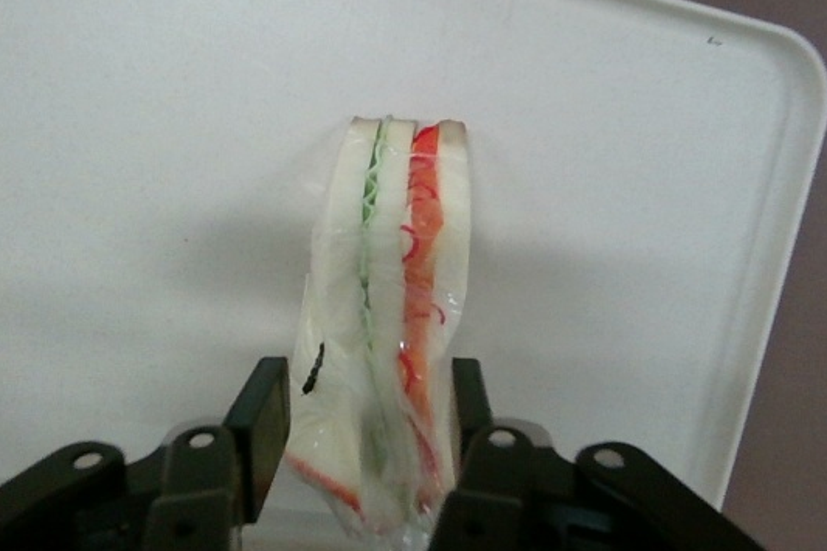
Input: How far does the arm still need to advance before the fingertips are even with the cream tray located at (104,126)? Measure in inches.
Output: Approx. 3.2 inches
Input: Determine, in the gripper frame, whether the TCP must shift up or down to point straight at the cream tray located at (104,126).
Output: Up
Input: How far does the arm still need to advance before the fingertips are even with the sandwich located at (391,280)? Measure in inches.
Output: Approx. 1.6 inches
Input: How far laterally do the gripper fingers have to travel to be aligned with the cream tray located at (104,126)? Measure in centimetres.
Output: 10.8 centimetres left
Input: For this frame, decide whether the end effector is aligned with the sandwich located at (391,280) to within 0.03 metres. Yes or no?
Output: Yes
